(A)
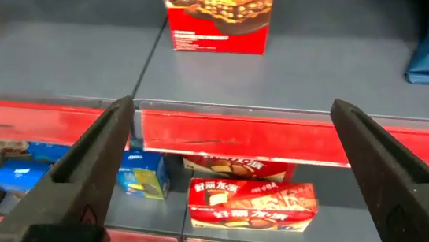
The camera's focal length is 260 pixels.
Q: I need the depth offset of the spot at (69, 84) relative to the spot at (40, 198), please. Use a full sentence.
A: In this image, the spot at (69, 84) is behind the spot at (40, 198) by roughly 193 mm.
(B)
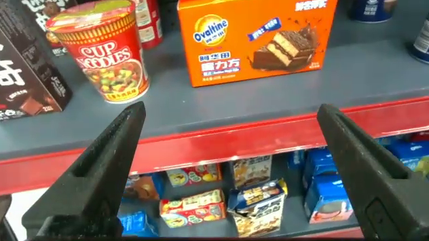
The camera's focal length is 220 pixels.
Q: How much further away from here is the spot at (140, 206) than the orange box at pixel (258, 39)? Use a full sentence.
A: In this image, the spot at (140, 206) is behind the orange box at pixel (258, 39) by roughly 408 mm.
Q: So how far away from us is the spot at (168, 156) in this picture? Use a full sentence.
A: By my estimate, the spot at (168, 156) is 279 mm from the camera.
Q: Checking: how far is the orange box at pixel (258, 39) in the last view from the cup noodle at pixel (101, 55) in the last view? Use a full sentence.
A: The cup noodle at pixel (101, 55) in the last view lies at a distance from the orange box at pixel (258, 39) in the last view of about 201 mm.
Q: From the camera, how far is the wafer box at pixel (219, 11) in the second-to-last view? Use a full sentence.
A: The wafer box at pixel (219, 11) in the second-to-last view lies at roughly 257 mm from the camera.
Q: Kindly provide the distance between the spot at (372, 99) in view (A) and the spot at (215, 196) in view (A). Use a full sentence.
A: The estimated distance from the spot at (215, 196) in view (A) to the spot at (372, 99) in view (A) is 338 mm.
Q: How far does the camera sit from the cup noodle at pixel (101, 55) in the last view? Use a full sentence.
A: Seen from the camera, the cup noodle at pixel (101, 55) in the last view lies at a depth of 267 mm.
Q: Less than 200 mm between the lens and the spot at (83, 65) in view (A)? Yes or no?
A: no
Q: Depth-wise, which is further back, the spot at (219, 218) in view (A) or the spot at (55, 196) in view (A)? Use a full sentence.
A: For the spot at (219, 218) in view (A) versus the spot at (55, 196) in view (A), the deeper object is the spot at (219, 218) in view (A).
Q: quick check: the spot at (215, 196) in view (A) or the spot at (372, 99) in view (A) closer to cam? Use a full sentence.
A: Between the spot at (215, 196) in view (A) and the spot at (372, 99) in view (A), the lens is nearest to the spot at (372, 99) in view (A).
